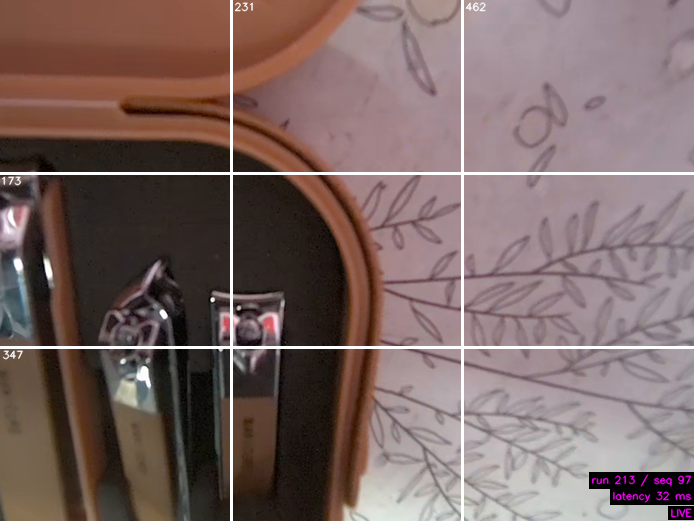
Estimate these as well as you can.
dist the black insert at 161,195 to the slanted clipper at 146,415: 4 cm
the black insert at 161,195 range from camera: 7 cm
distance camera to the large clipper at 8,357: 7 cm
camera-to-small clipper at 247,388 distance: 9 cm
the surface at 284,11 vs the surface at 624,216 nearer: the surface at 284,11
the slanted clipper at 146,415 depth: 8 cm
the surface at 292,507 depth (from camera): 10 cm
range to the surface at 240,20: 7 cm
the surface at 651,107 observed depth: 9 cm
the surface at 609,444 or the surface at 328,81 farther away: the surface at 609,444
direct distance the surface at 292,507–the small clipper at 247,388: 3 cm
